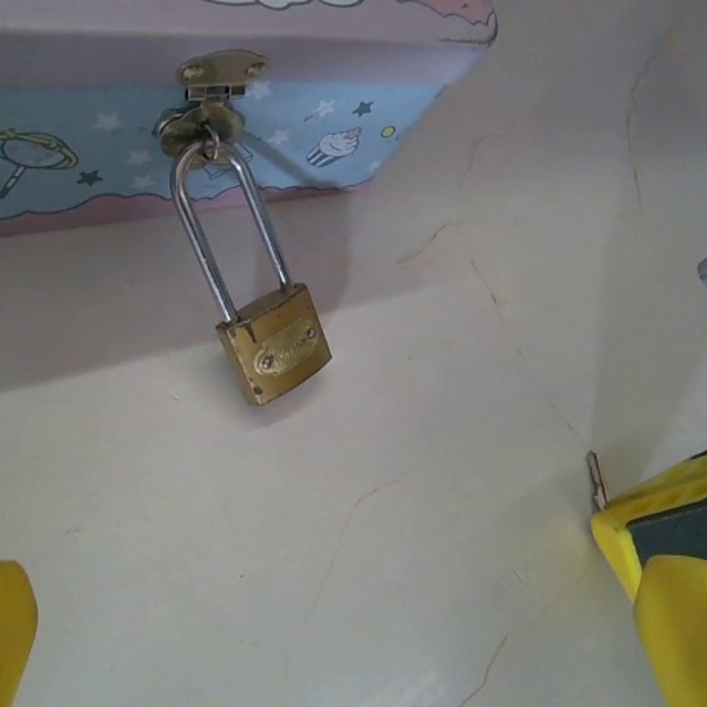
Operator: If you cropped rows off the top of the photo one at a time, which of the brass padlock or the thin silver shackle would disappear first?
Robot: the thin silver shackle
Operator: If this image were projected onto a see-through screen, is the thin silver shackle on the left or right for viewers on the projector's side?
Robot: left
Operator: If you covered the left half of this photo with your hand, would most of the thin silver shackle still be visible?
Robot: no
